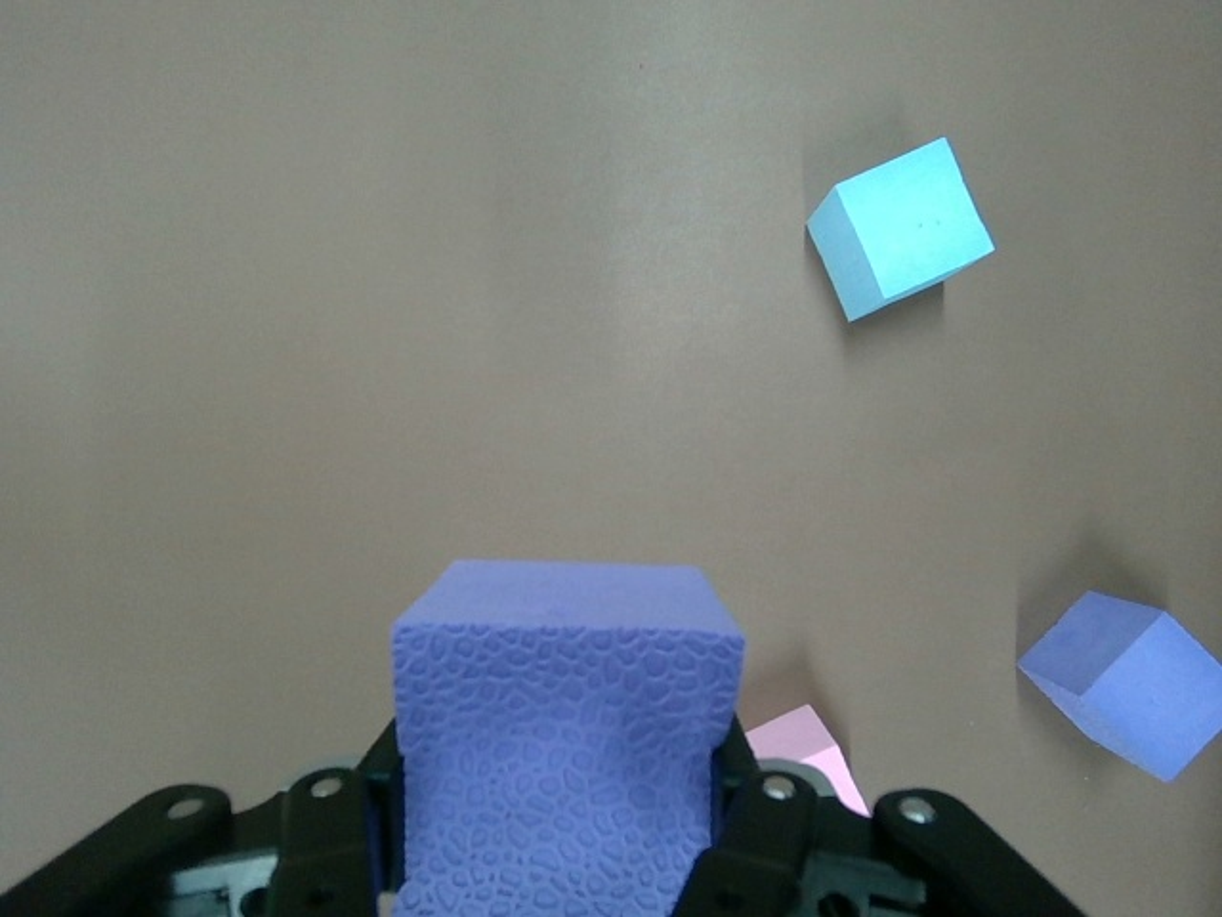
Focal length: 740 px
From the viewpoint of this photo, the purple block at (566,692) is 13 cm away.
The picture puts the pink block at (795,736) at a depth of 39 cm.
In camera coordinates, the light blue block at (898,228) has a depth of 35 cm.
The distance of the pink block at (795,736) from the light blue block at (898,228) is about 26 cm.
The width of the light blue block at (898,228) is 8 cm.
